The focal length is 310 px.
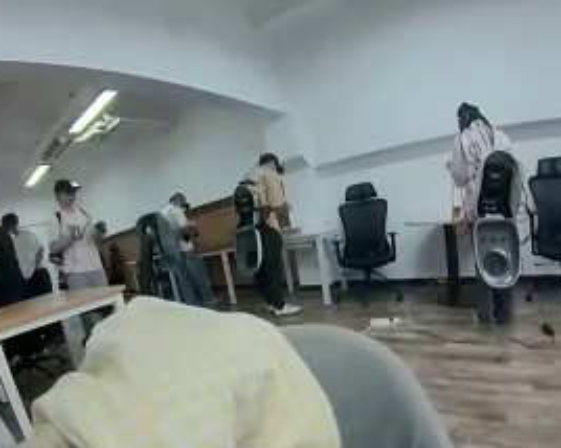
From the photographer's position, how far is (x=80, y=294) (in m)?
1.637

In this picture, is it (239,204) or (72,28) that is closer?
(72,28)

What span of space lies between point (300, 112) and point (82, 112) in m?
2.561

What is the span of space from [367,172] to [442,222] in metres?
1.207

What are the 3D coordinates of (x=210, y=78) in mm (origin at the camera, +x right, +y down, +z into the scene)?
(-515, -1199, 2532)

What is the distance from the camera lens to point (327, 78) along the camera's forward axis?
3.424 meters

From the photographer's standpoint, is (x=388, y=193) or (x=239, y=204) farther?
(x=388, y=193)

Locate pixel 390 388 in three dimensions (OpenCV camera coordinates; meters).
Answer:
(0.124, 0.165, 0.310)

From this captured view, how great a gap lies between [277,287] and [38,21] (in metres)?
2.695

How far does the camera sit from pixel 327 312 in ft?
9.358

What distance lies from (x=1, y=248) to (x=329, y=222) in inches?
129.46

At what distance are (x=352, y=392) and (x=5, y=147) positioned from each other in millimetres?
6095

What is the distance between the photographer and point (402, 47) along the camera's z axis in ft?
9.969

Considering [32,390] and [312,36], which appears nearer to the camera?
[32,390]

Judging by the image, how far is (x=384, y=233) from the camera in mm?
3289

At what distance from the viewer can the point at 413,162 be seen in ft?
10.546

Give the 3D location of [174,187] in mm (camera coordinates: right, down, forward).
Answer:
(-1545, -588, 4622)

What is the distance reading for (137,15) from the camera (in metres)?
1.994

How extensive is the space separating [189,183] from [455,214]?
3339 mm

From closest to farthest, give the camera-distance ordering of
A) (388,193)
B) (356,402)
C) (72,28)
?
(356,402) < (72,28) < (388,193)

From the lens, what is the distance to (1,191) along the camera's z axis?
4576 millimetres

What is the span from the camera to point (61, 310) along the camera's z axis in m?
1.209

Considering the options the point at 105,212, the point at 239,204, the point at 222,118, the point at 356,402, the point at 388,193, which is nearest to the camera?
the point at 356,402
